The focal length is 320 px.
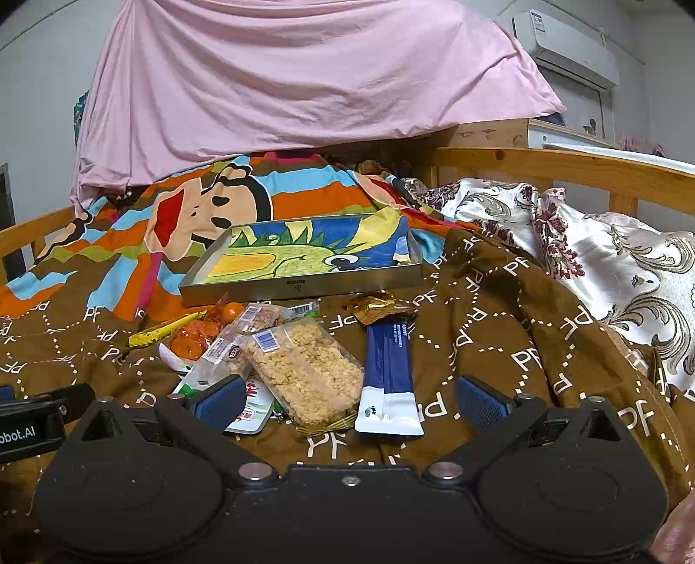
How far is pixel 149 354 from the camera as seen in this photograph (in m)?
0.28

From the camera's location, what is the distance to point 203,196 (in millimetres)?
681

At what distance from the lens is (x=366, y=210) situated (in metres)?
0.68

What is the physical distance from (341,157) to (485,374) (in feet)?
2.66

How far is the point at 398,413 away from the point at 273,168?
0.72 meters

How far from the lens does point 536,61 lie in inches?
42.81

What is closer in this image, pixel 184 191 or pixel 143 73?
pixel 184 191

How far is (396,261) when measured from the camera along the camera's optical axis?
497 mm

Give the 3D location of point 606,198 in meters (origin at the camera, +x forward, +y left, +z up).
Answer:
(0.362, -0.387, 0.153)

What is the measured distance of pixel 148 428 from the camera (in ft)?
0.24

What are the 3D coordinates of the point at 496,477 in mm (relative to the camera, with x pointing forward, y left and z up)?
(50, -27, -34)

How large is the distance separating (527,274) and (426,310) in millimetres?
115

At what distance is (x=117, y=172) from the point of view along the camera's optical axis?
29.15 inches

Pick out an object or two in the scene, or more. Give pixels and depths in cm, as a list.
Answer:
- metal tray (300, 289): 42.5 cm
- floral white quilt (608, 260): 27.1 cm
- yellow bar (167, 332): 32.7 cm
- gold wrapper (376, 306): 34.8 cm

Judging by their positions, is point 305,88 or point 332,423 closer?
point 332,423

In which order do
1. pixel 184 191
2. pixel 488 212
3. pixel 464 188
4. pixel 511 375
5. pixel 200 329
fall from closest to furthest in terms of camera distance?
pixel 511 375, pixel 200 329, pixel 488 212, pixel 464 188, pixel 184 191

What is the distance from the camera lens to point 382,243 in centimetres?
57.2

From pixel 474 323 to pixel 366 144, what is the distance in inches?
30.27
